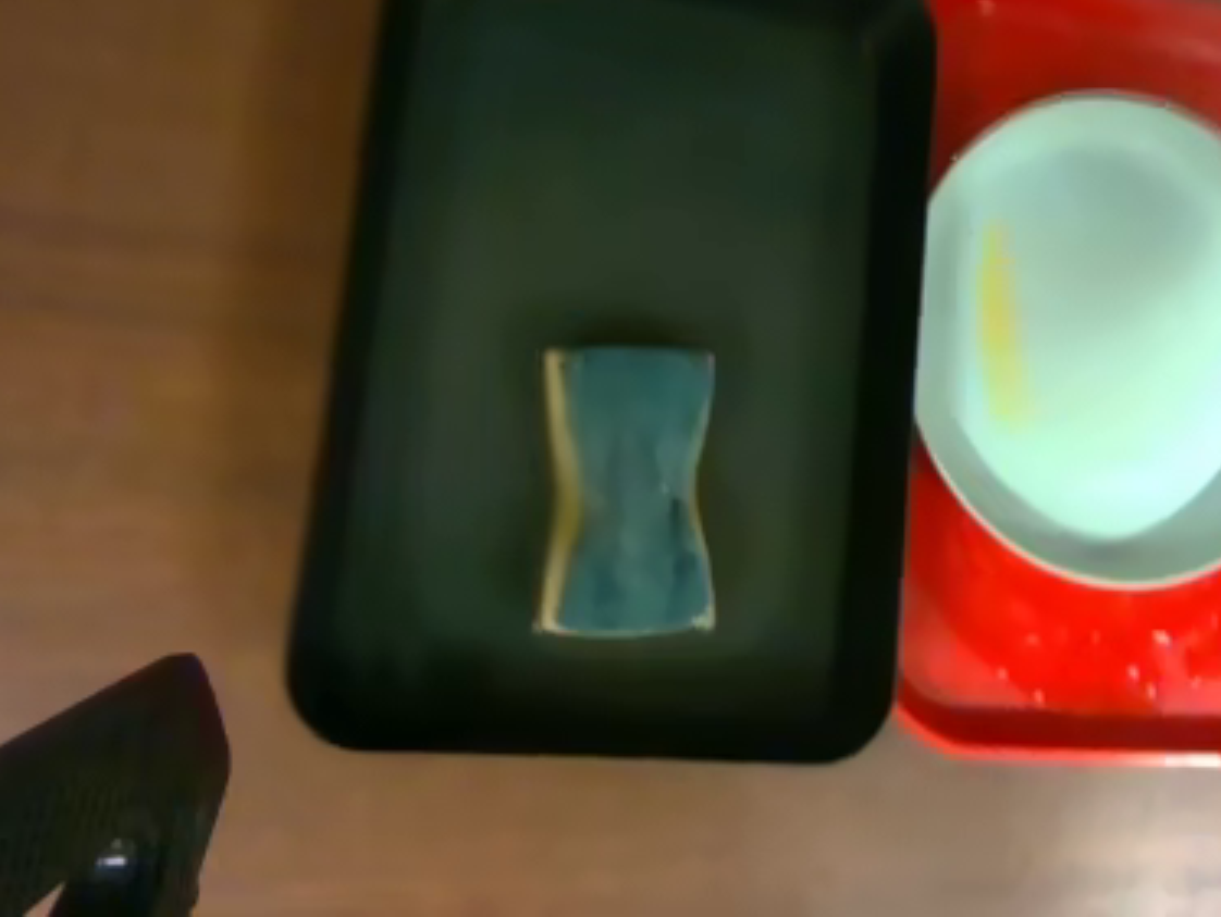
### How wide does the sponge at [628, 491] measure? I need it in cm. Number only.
4.6

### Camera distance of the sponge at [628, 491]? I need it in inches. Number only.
13.3

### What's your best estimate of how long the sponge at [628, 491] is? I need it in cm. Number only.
9.1

